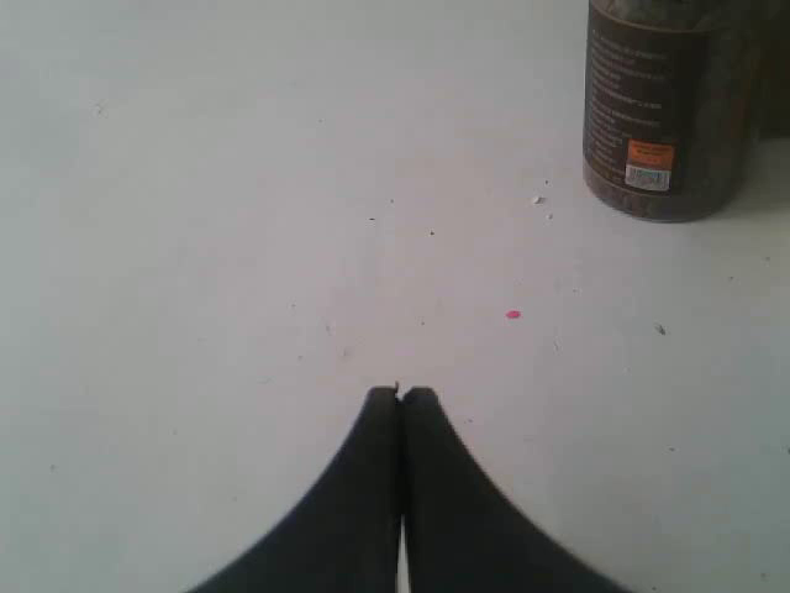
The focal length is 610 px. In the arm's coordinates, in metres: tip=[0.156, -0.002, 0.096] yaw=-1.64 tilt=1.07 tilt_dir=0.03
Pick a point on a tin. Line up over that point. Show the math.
Tin: at (667, 104)
Spot straight below the gripper: (456, 589)
Gap right in the picture ≈ 0.101 m
Gap up in the picture ≈ 0.158 m
Picture right, in the arm's axes = (cos(yaw), sin(yaw)) = (cos(-1.64), sin(-1.64)) = (-0.069, -0.998)
Picture up, in the arm's axes = (-sin(yaw), cos(yaw)) = (0.998, -0.069)
Move = gap right · picture right + gap up · picture up = 0.101 · (-0.069, -0.998) + 0.158 · (0.998, -0.069) = (0.151, -0.112) m
Goal = tip + move = (0.156, -0.002) + (0.151, -0.112) = (0.307, -0.114) m
Distance to move = √(0.151² + (-0.112)²) = 0.188 m
Lined up before the move (within 0.02 m)? 0.188 ≥ 0.02, so no
